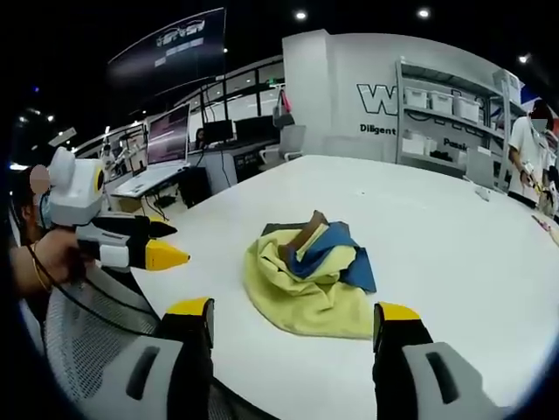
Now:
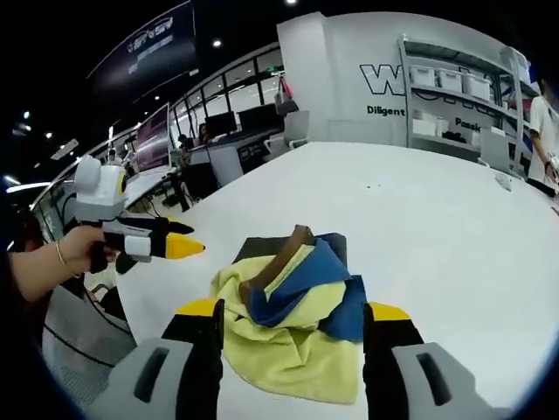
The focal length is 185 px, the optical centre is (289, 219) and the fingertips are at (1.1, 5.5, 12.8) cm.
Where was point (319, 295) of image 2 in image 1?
[340, 252]
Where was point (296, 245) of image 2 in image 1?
[317, 223]
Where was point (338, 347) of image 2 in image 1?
[354, 294]
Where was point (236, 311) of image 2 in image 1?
[278, 265]
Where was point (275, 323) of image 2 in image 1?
[308, 274]
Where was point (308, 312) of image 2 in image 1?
[333, 264]
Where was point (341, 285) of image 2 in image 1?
[353, 249]
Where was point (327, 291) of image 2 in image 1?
[345, 250]
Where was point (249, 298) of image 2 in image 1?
[288, 255]
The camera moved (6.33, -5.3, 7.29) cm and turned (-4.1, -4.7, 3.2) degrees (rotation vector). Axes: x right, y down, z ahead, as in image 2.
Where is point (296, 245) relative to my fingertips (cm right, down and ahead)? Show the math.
Match in image 1: (317, 223)
Lens distortion: small
Without the rotation = (317, 223) rotated by (4.1, 4.7, -3.2) degrees = (333, 208)
Shift in x = 333 - 296 = 37 px
Pixels from centre = 333 - 289 = 44 px
Depth = (focal length × move right - pixels from centre × move ahead) / shift = (185 × 6.33 - 44 × 7.29) / 37 = (1171.05 - 320.76) / 37 = 850.29 / 37 = 23.0 cm
Right of the camera = (x - centre x) × depth / focal length = (296 - 289) × 23.0 / 185 = 0.9 cm
Down from the camera = (y - centre y) × depth / focal length = (245 - 219) × 23.0 / 185 = 3.2 cm
Offset = (right, down, depth) - fingertips = (0.9, 3.2, 23.0) - (1.1, 5.5, 12.8) = (-0.2, -2.3, 10.2) cm
If I closed now, would that point be between the fingertips? no
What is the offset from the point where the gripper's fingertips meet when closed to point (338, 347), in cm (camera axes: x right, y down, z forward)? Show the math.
Match in image 1: (354, 294)
Lens distortion: too large to triangulate
Estimated depth ≈ 15.3 cm
Right of the camera ≈ 5.1 cm
Down from the camera ≈ 13.3 cm
Offset = (right, down, depth) - fingertips = (5.1, 13.3, 15.3) - (1.1, 5.5, 12.8) = (4.0, 7.8, 2.5) cm
If I closed now, would that point be between the fingertips? no
